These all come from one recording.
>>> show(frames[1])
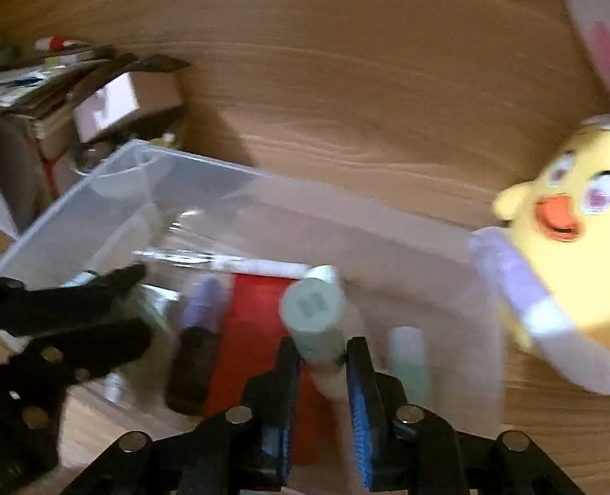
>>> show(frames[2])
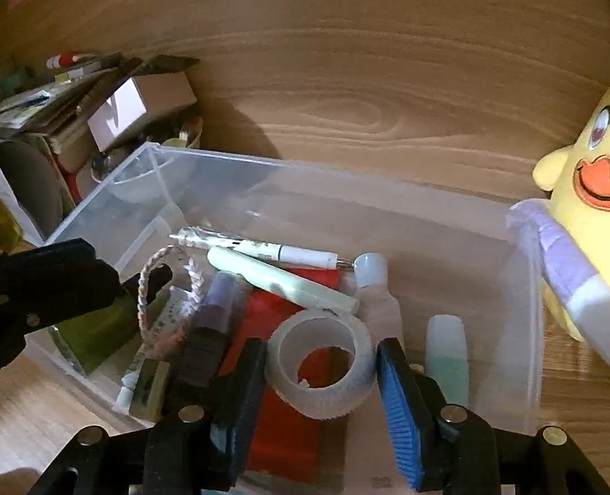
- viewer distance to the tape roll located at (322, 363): 16.6 centimeters
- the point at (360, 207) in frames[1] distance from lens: 20.0 centimeters
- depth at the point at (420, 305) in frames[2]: 20.4 centimeters
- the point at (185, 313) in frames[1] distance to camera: 19.2 centimeters
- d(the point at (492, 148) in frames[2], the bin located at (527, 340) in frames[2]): 18.2 centimeters
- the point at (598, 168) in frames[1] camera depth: 14.0 centimeters
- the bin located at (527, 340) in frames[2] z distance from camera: 11.2 centimeters
